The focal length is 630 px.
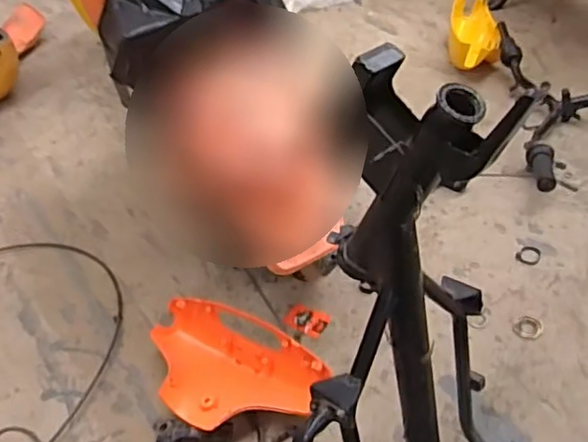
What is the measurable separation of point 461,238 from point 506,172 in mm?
211

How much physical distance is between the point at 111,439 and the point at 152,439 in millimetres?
61

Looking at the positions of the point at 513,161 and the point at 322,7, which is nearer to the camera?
the point at 513,161

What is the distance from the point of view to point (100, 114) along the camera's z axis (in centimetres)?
163.2

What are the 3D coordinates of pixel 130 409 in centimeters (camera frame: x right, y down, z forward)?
(-24.9, 28.7, 95.6)

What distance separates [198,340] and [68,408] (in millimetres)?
220

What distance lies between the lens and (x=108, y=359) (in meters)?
1.026

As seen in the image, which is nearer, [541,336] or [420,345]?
[420,345]

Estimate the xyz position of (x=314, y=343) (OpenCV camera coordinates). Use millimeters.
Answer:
(34, 202, 1033)

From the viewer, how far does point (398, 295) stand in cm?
64.2

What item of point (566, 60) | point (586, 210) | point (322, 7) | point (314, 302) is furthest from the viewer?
point (322, 7)

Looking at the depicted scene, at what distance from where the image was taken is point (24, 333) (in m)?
1.083

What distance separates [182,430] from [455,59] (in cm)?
112.3

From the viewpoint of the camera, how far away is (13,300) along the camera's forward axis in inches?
45.08

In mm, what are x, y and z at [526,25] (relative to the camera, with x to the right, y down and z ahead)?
(649, -542, 1767)

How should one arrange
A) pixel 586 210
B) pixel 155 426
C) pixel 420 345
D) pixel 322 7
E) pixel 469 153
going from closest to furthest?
pixel 469 153 → pixel 420 345 → pixel 155 426 → pixel 586 210 → pixel 322 7

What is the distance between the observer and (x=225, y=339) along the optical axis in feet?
3.311

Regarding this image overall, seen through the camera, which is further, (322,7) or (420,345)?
(322,7)

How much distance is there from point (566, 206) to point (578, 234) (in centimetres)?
7.6

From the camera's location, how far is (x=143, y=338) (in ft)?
3.458

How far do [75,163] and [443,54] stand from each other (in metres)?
0.977

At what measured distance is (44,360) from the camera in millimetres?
1040

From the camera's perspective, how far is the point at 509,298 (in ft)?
3.482
